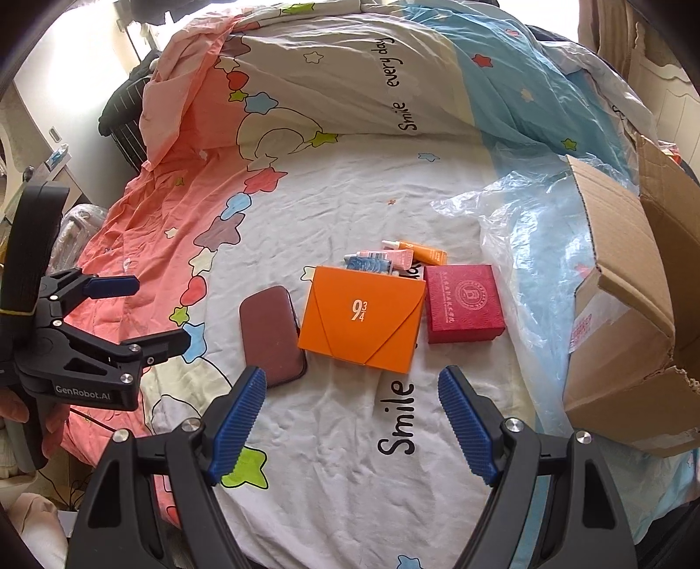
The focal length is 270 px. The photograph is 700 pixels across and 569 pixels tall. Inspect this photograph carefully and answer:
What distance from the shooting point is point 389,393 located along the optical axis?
0.734 ft

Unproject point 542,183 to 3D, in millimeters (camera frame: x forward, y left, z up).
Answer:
(300, -289, 175)

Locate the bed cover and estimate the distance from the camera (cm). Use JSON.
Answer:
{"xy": [350, 438], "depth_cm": 21.1}

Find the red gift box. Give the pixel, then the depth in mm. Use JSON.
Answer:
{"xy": [464, 302], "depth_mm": 223}

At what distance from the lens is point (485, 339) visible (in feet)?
0.76

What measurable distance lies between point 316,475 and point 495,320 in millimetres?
209

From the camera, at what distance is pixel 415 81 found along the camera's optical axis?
32.5 cm

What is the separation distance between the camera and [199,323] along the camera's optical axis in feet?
0.96

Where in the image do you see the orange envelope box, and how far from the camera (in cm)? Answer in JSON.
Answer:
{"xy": [363, 320], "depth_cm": 21.8}

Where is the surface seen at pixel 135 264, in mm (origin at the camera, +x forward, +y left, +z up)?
(377, 399, 65)

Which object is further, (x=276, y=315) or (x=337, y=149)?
(x=337, y=149)

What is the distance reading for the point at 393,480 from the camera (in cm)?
18.9

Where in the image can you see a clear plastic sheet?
(516,228)

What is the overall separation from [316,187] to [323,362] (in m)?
0.26

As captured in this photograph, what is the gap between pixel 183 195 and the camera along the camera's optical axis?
1.434ft

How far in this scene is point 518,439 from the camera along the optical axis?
64 millimetres

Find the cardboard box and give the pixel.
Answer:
(621,333)

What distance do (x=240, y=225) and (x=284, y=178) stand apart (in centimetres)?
11.4

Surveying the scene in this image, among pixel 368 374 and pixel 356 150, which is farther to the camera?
pixel 356 150

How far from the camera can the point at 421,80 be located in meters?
0.32

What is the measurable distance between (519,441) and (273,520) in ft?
0.77

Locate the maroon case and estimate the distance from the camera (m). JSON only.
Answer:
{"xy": [271, 337], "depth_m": 0.255}

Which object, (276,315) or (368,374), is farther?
(276,315)
